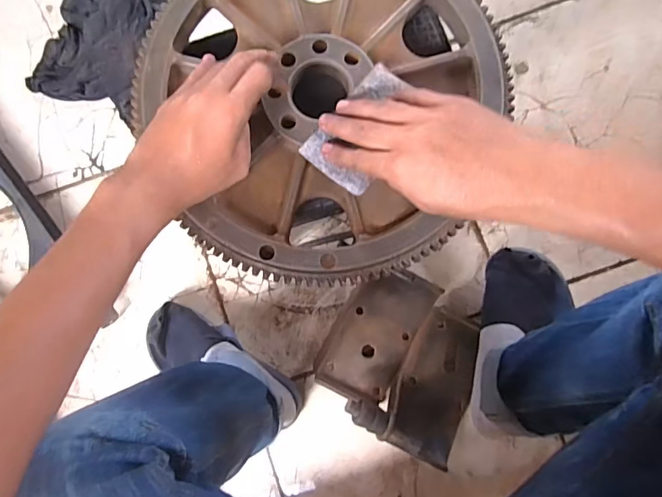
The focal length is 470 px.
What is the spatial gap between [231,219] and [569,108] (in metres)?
0.592

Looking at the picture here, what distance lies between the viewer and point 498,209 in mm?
302

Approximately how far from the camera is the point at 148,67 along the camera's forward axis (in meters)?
0.384

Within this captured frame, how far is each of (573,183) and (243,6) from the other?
1.004 ft

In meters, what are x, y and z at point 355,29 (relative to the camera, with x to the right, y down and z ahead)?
(0.021, -0.190, 0.400)

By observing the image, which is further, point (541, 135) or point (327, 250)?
point (541, 135)

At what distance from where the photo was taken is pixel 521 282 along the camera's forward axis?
66.5 cm

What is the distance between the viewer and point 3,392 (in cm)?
23.2

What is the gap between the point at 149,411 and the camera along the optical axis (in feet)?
1.235

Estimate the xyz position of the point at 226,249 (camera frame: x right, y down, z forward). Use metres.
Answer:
(-0.086, 0.000, 0.381)

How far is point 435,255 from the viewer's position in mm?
729

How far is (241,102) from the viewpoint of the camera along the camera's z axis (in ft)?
1.040

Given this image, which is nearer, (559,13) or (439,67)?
(439,67)

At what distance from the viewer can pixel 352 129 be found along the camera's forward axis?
13.70 inches

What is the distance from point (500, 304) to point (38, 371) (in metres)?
0.572

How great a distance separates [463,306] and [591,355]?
0.270 meters

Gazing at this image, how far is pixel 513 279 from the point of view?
66.5 cm

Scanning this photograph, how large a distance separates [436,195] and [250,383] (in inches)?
13.31

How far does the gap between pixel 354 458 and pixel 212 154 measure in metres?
0.542

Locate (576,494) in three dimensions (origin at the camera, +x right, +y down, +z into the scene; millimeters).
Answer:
(186, 186, 382)
